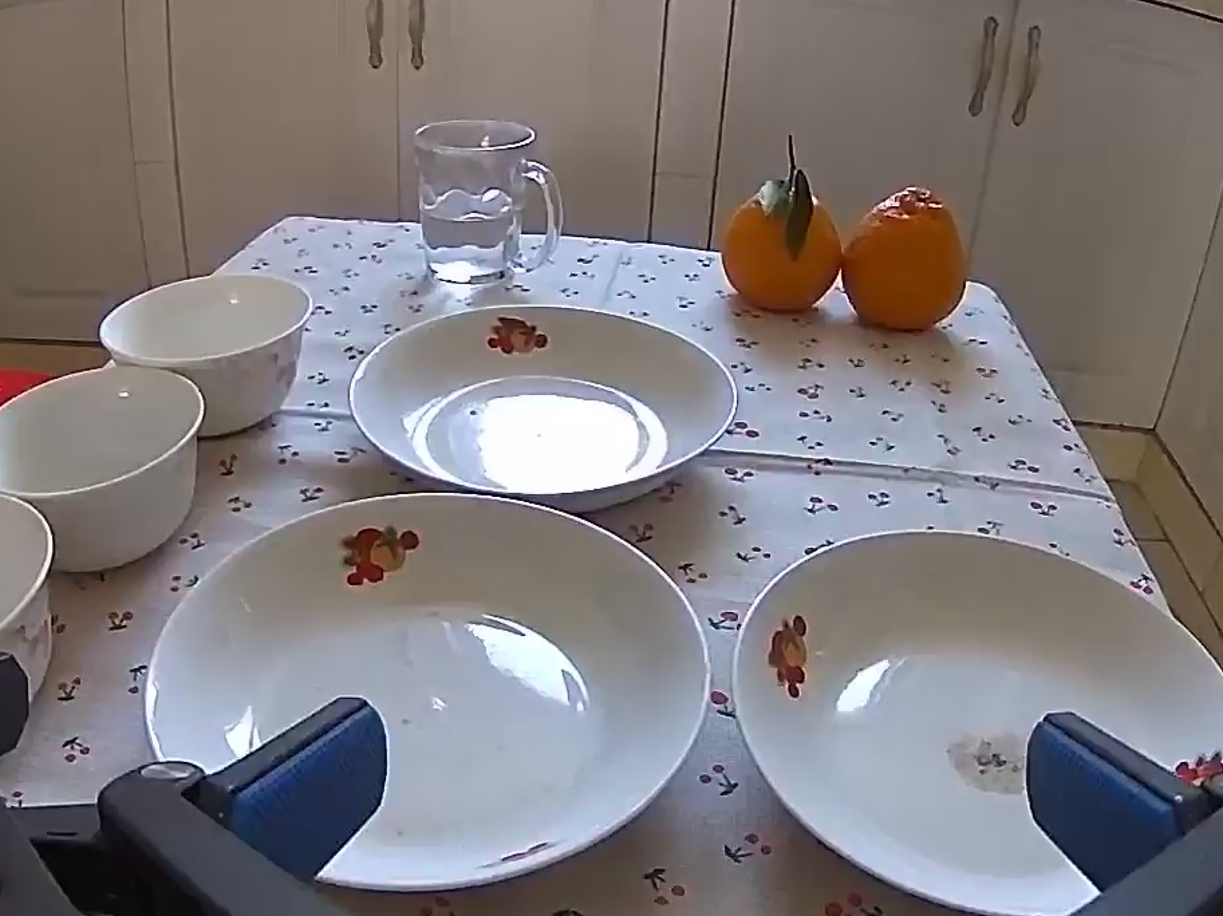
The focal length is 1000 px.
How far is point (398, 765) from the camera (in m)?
0.296
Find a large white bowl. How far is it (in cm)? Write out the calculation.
Location: (560, 407)
Edge pixels: (364, 363), (717, 438)
Size in pixels = √((717 − 364)² + (438 − 363)²) = 361 px
Actual size ≈ 17.6 cm
Depth = focal length × actual size ÷ size in pixels = 1000 × 17.6 ÷ 361 = 48.8 cm
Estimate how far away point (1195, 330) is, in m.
1.405
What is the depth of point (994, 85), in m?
1.254
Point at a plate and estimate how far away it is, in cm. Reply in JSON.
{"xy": [903, 662], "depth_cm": 36.3}
